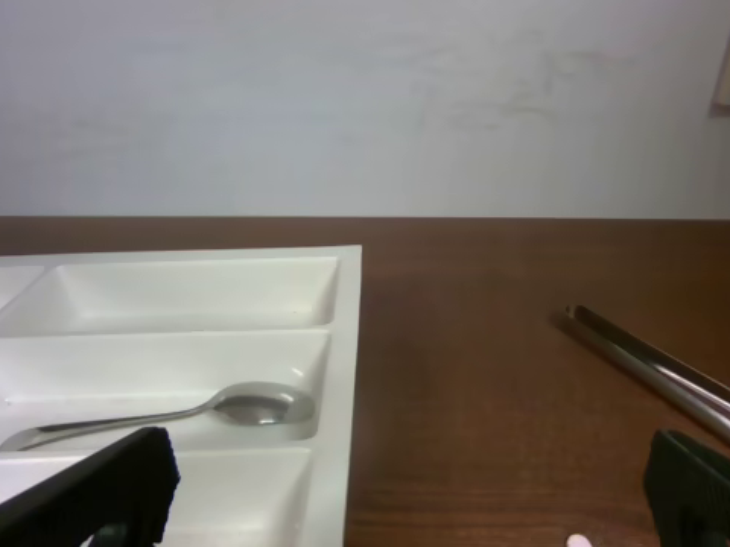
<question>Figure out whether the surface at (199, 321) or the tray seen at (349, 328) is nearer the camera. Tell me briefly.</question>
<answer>It's the tray seen at (349, 328).</answer>
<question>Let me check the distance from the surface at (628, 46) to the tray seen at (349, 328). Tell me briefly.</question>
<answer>Roughly 443 mm in a straight line.</answer>
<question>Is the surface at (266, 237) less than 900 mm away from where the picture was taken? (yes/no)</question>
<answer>yes</answer>
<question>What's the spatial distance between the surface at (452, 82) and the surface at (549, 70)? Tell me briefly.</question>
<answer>About 108 mm, straight-line.</answer>
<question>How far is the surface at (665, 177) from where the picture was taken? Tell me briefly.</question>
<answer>Close to 573 mm.</answer>
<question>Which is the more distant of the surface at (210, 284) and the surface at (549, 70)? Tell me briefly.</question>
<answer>I think the surface at (549, 70).</answer>
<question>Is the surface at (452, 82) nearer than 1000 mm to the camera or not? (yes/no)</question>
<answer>yes</answer>
